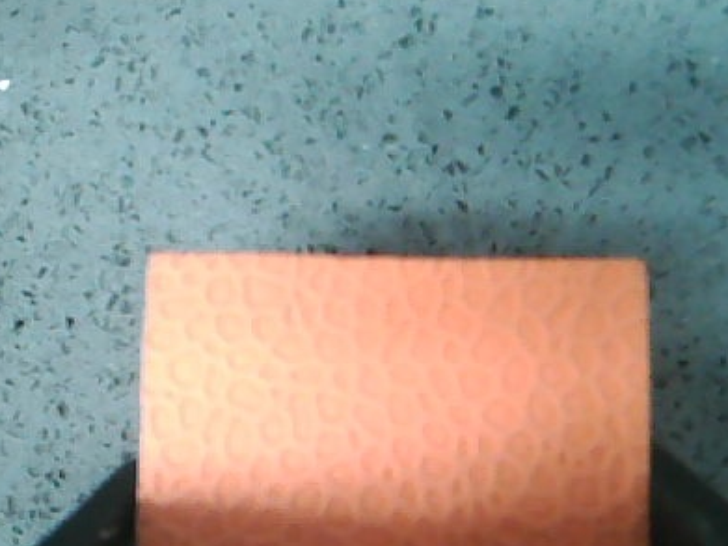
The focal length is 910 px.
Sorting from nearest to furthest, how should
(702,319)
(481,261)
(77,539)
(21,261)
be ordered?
(77,539), (481,261), (702,319), (21,261)

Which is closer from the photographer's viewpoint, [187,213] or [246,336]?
[246,336]

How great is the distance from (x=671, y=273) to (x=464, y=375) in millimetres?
75

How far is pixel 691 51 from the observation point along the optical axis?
6.83 inches

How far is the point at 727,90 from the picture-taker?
171mm

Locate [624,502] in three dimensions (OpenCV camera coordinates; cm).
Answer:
(2.9, 2.5, 10.2)

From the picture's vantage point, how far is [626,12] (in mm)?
177

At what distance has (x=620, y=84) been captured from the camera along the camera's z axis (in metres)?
0.175

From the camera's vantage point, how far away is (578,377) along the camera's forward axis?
0.106 metres

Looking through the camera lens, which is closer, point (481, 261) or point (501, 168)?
point (481, 261)

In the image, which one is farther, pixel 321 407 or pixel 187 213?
pixel 187 213

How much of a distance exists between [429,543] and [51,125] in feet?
0.422

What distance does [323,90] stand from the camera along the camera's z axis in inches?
7.25

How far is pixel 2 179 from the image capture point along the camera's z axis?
19.1cm

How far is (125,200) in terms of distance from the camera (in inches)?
7.33

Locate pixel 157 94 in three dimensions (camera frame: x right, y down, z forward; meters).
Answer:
(-0.043, -0.037, 0.189)

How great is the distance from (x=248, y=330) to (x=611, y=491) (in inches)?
1.79

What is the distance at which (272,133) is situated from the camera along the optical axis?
18.4 cm

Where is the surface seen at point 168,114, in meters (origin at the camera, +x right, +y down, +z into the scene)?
(-0.040, -0.032, 0.188)

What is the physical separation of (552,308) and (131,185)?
0.107m

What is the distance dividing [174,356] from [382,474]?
28 mm

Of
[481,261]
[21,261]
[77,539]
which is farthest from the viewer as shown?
[21,261]

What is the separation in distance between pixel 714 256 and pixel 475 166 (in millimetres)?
47
